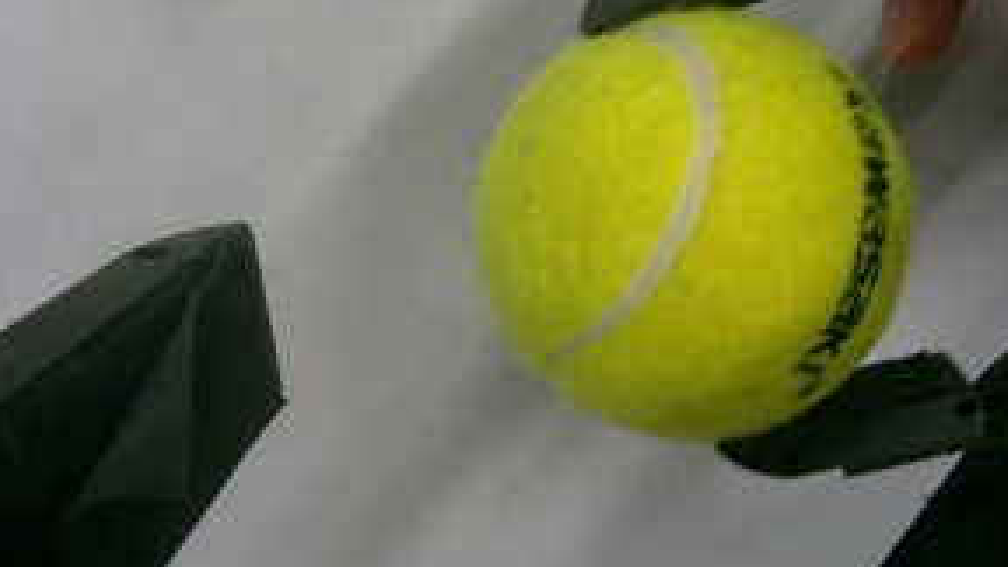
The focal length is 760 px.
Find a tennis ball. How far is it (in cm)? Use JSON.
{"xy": [691, 208], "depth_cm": 9.5}
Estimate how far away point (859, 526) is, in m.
0.20
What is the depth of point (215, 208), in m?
0.17
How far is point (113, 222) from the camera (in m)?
0.16
